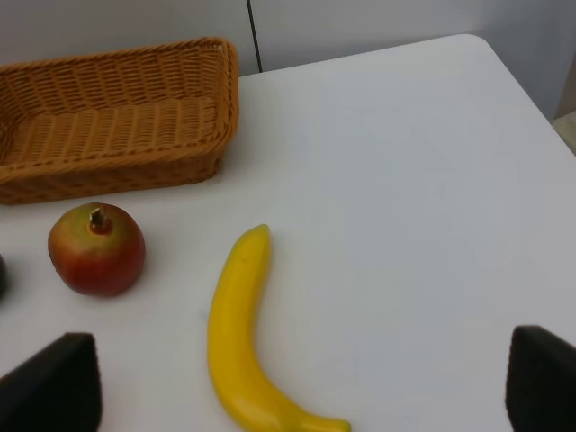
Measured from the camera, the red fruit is 16.2 in away.
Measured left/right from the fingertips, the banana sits 0.9 in to the left.
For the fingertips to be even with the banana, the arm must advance 7.1 in.
